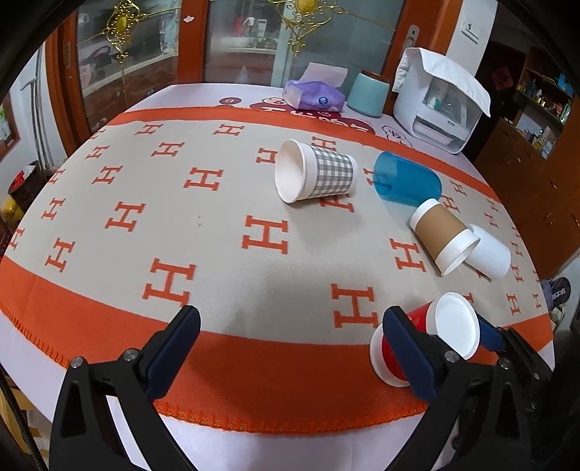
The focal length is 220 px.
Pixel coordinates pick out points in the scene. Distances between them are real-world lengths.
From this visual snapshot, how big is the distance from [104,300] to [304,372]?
192mm

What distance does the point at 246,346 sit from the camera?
161mm

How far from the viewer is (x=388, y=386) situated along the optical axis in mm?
154

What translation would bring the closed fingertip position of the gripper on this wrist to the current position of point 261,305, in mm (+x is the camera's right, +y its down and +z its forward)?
(-23, 16, 53)

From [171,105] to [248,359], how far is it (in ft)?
1.844

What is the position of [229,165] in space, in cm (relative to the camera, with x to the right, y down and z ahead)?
(-8.2, -11.1, 28.8)

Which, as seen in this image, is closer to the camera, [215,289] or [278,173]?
[215,289]

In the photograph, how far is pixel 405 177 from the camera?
26.9 cm

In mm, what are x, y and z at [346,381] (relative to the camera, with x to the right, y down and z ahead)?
(47, 111, 155)

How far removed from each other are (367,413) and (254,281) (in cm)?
15.6

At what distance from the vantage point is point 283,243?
0.742ft

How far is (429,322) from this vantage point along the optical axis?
120mm

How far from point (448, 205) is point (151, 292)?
1.564 feet

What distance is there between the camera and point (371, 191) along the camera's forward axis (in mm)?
309

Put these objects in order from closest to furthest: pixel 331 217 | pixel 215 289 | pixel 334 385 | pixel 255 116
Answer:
pixel 334 385
pixel 215 289
pixel 331 217
pixel 255 116

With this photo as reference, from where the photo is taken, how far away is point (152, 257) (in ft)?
0.621

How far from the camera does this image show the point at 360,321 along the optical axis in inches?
7.44

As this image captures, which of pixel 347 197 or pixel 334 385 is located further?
pixel 347 197

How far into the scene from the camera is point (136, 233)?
20.0 centimetres

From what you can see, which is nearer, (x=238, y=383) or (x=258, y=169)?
(x=238, y=383)

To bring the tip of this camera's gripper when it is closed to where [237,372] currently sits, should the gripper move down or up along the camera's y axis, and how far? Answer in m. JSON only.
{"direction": "down", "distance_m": 0.062}

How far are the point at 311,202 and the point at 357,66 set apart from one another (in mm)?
639

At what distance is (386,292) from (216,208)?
0.205 m

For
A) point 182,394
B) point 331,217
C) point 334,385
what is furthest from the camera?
point 331,217

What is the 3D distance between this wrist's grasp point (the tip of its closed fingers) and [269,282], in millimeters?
70

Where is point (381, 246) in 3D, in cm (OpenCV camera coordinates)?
(10.8, 0.1, 24.7)

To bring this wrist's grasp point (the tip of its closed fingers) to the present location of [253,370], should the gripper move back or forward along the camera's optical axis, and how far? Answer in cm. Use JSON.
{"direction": "forward", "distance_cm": 2.0}
